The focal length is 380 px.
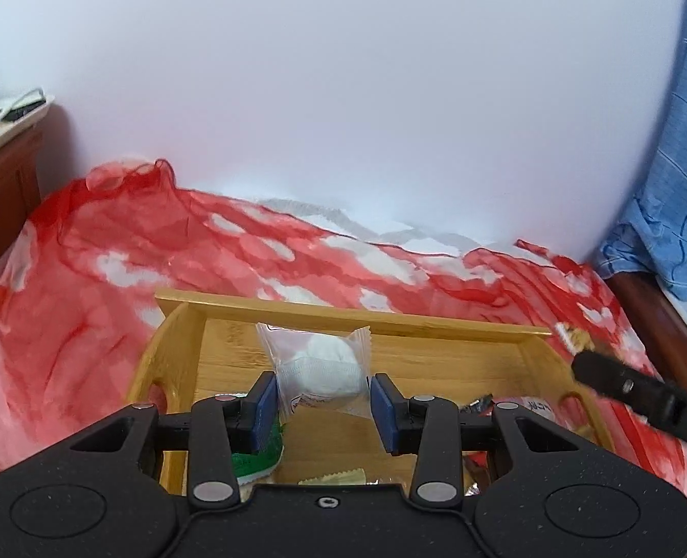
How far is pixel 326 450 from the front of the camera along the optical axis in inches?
9.07

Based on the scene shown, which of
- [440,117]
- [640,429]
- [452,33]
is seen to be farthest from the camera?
[440,117]

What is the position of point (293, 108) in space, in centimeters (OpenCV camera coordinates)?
(-6.2, -21.7, 44.6)

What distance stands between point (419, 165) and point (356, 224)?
0.127 metres

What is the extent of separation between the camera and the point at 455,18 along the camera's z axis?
38.1 centimetres

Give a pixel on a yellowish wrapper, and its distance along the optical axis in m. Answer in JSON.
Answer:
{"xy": [335, 477], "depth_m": 0.213}

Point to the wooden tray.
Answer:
(356, 320)

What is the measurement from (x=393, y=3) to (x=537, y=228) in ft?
1.449

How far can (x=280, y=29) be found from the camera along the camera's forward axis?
0.377 meters

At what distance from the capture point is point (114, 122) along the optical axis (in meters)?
0.413

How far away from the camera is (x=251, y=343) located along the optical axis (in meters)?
0.281

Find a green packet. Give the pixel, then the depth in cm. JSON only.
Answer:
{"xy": [256, 463], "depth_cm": 18.7}

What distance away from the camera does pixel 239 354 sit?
271 millimetres

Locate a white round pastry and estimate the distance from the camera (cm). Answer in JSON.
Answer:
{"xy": [322, 368], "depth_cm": 15.4}

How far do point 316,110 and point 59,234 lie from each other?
34.7 centimetres

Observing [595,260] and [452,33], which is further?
[595,260]

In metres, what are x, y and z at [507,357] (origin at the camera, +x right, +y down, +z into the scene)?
(0.159, 0.075, 0.338)

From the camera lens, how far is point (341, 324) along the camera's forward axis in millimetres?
309

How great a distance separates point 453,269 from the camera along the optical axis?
1.480 ft

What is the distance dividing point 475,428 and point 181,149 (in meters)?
0.494

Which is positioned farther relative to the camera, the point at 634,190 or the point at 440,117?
the point at 634,190
